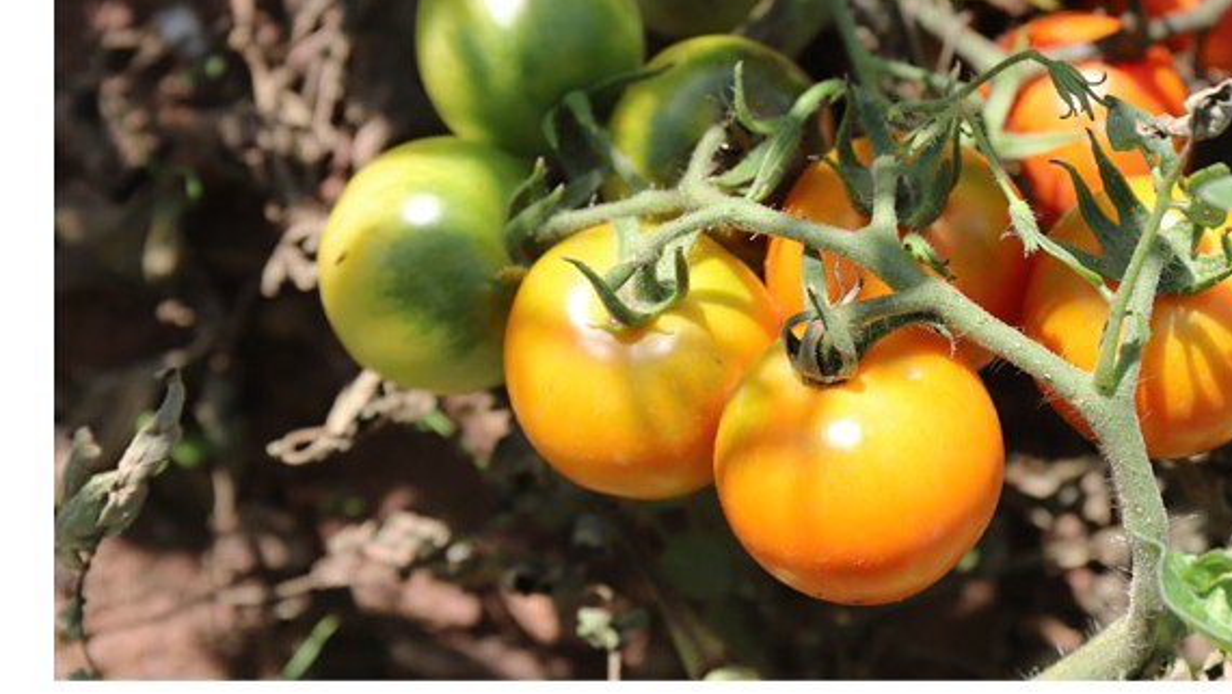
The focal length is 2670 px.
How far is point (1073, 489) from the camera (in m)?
0.642
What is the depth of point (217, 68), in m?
0.677
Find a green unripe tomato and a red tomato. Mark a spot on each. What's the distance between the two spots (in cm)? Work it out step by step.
Green unripe tomato: pixel (424, 264), depth: about 55.5 cm
Red tomato: pixel (861, 472), depth: about 50.0 cm
Difference across the image: about 9.8 cm
Depth difference = 55.5 - 50.0 = 5.5 cm
Straight-line distance = sqrt(difference across the image^2 + depth difference^2) = sqrt(9.8^2 + 5.5^2) = 11.2 cm
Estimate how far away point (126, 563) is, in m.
0.669
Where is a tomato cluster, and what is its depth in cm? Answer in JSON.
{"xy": [751, 299], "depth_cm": 53.4}
